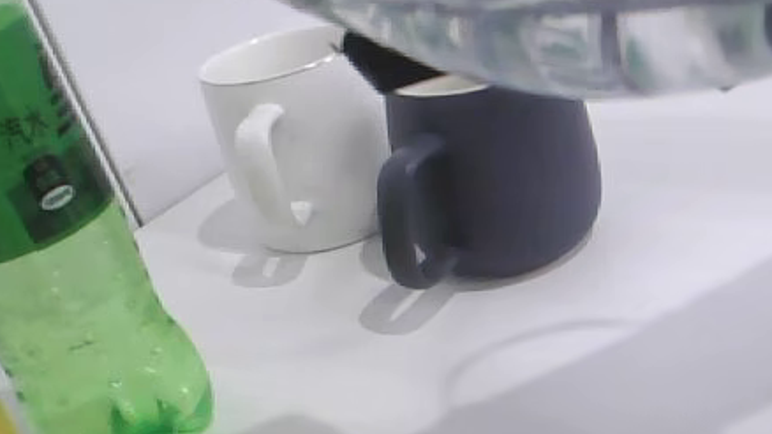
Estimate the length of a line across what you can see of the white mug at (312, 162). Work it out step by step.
Real span ~ 11.2 cm
Endpoints: (272, 35), (339, 246)
Span in the image = sqrt((339 - 272)**2 + (246 - 35)**2) = 221 px
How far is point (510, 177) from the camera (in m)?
0.34
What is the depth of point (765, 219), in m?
0.37
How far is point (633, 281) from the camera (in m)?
0.35
